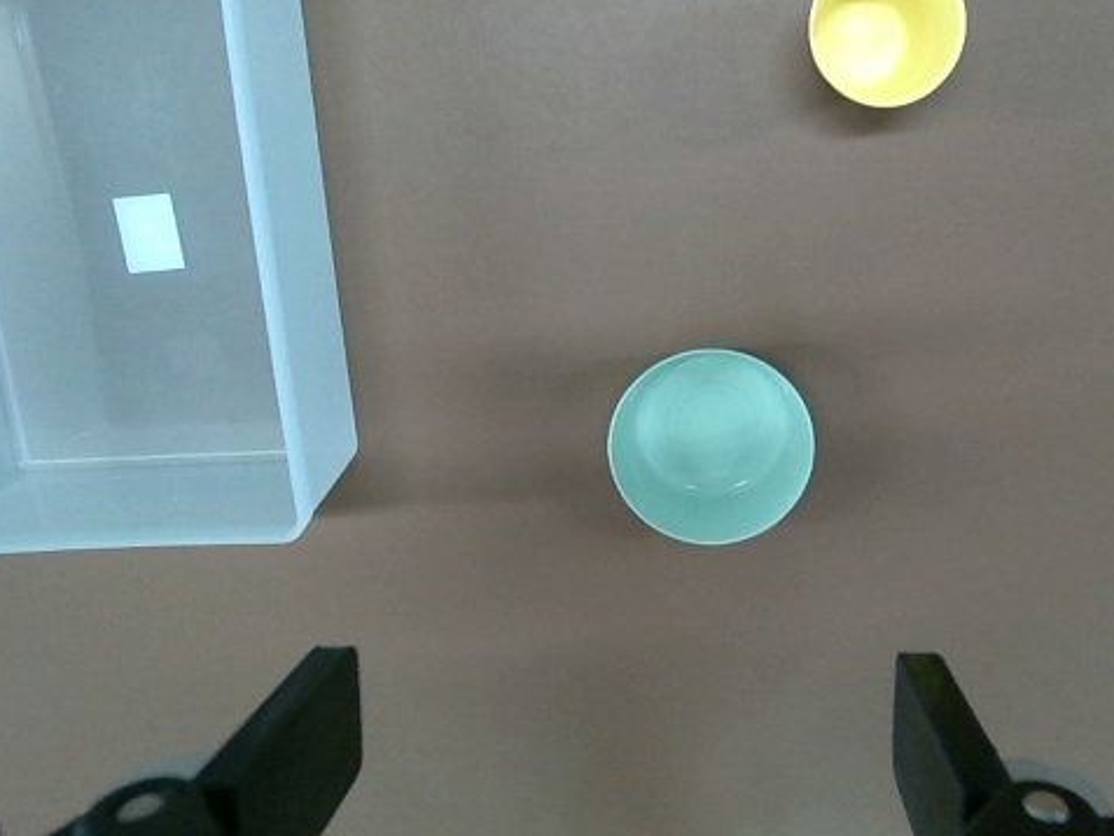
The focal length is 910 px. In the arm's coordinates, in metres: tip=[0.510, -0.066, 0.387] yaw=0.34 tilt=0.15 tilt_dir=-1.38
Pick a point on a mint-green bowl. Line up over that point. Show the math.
Mint-green bowl: pixel (711, 430)
Going straight down, the gripper lands at: (686, 270)
Offset right in the picture: about 0.013 m
Offset up in the picture: about -0.103 m
Picture right, in the arm's axes = (cos(yaw), sin(yaw)) = (cos(0.34), sin(0.34)) = (0.943, 0.333)
Picture up, in the arm's axes = (-sin(yaw), cos(yaw)) = (-0.333, 0.943)
Move = offset right * picture right + offset up * picture up = 0.013 * (0.943, 0.333) + (-0.103) * (-0.333, 0.943) = (0.047, -0.093) m
Goal = tip + move = (0.510, -0.066) + (0.047, -0.093) = (0.557, -0.159) m
Distance to move = sqrt(0.047^2 + (-0.093)^2) = 0.104 m
Already lined up (within 0.02 m)? 0.104 >= 0.02, so no
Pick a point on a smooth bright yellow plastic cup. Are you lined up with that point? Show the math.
Smooth bright yellow plastic cup: pixel (886, 26)
Going straight down, the gripper lands at: (686, 270)
Offset right in the picture: about 0.116 m
Offset up in the picture: about 0.140 m
Picture right, in the arm's axes = (cos(yaw), sin(yaw)) = (cos(0.34), sin(0.34)) = (0.943, 0.333)
Picture up, in the arm's axes = (-sin(yaw), cos(yaw)) = (-0.333, 0.943)
Move = offset right * picture right + offset up * picture up = 0.116 * (0.943, 0.333) + 0.140 * (-0.333, 0.943) = (0.063, 0.171) m
Goal = tip + move = (0.510, -0.066) + (0.063, 0.171) = (0.573, 0.105) m
Distance to move = sqrt(0.063^2 + 0.171^2) = 0.182 m
Lined up (within 0.02 m)? 0.182 >= 0.02, so no
